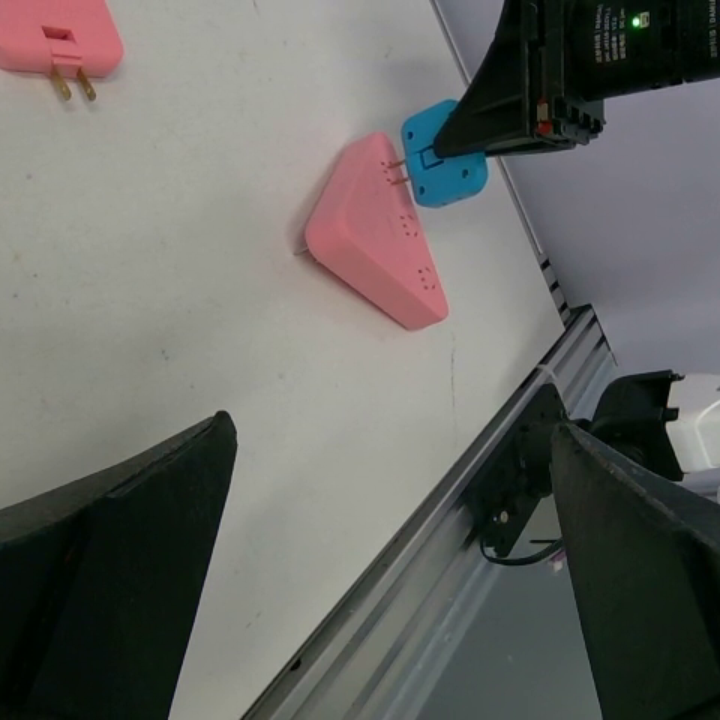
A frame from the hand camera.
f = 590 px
Q1. is the gripper on target to within 4 centimeters relative to the blue plug? Return a boolean.
A1. False

Q2. If the goal is clearance from the pink triangular socket block at (365, 233), is the correct sideways move for the gripper right or left?
A2. Right

